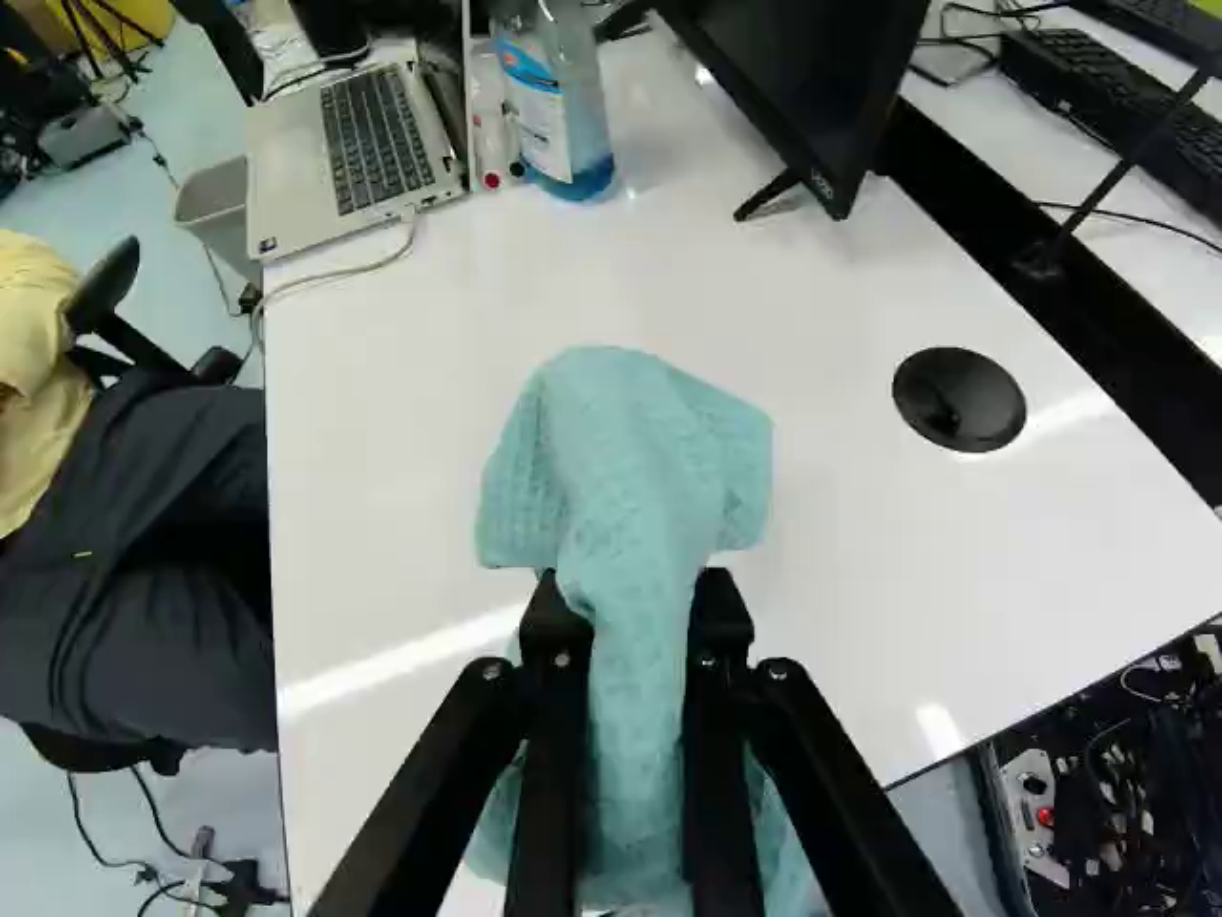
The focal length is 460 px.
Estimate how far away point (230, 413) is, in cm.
60.9
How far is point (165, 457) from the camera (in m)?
0.563
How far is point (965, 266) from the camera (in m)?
0.379
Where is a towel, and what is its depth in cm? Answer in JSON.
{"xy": [623, 447], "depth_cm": 12.8}
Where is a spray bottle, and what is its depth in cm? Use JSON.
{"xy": [554, 107], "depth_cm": 37.6}
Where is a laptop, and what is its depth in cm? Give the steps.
Pixel: (363, 144)
Opposite edges: (248, 188), (445, 120)
Span in pixels = √((445 - 248)² + (188 - 120)²) = 208 px
Real span ≈ 22.9 cm
Distance from the camera = focal length × real span / span in pixels = 460 × 22.9 / 208 = 50.6 cm
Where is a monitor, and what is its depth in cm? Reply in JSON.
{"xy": [800, 79], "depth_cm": 34.0}
